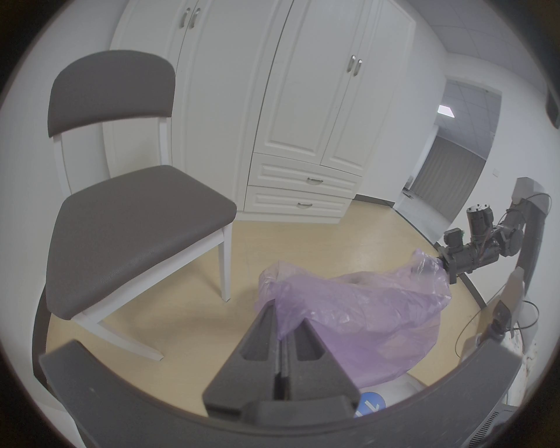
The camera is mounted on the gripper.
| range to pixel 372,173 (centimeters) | 167.3 |
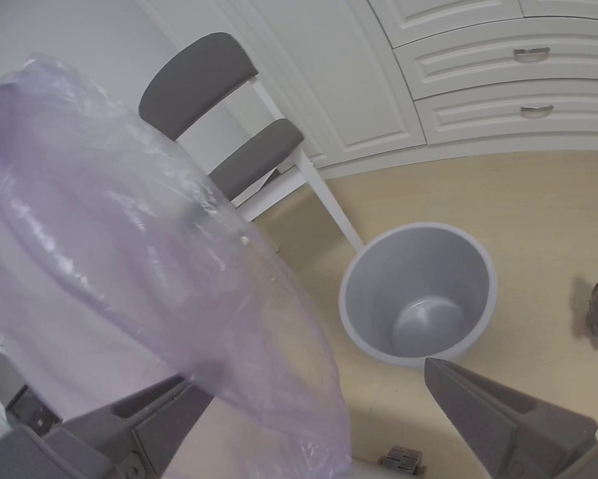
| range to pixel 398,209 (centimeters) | 71.3 |
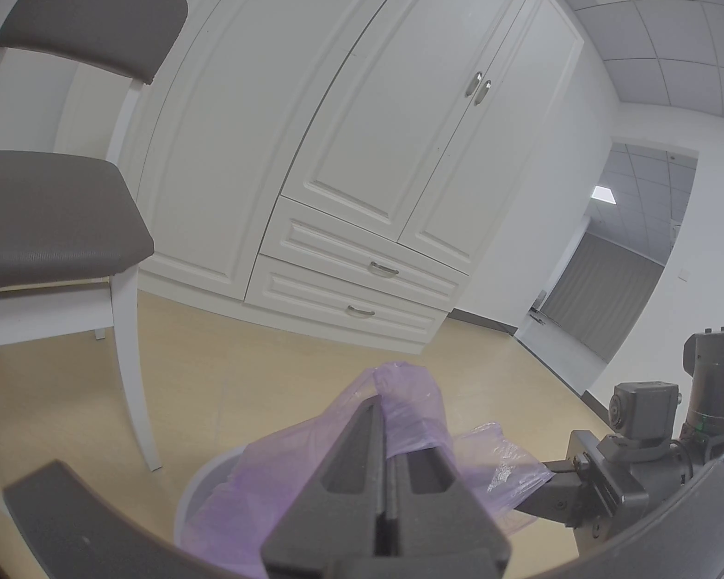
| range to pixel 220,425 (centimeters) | 45.0 |
